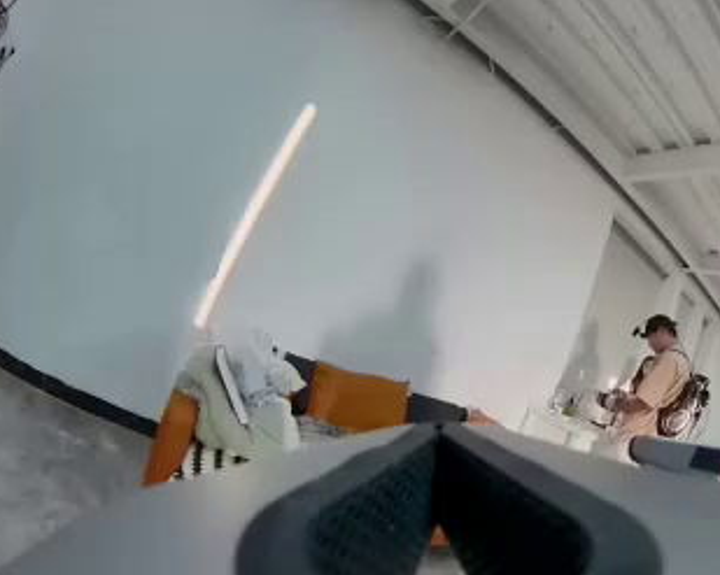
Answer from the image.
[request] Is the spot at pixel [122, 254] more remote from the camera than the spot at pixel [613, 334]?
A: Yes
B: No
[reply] B
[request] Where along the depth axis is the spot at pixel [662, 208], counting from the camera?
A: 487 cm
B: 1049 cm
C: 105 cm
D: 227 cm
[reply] D
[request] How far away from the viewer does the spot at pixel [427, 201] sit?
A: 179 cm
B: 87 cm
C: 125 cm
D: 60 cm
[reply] A
